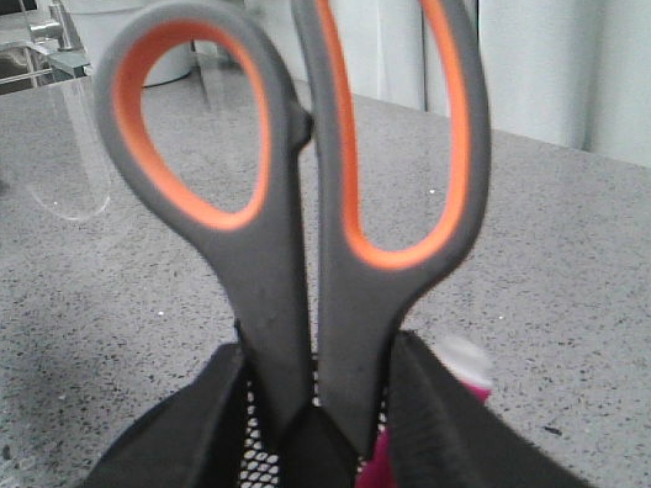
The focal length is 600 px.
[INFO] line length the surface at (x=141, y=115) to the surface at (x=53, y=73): 123.5 centimetres
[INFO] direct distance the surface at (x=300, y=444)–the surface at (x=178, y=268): 31.6 centimetres
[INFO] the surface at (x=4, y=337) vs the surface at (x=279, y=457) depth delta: 24.9 centimetres
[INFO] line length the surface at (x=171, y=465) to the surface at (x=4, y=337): 33.0 centimetres
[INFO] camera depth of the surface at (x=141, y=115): 9.9 centimetres
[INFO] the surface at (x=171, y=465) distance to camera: 6.8 centimetres
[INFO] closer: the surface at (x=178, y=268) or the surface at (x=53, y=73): the surface at (x=178, y=268)
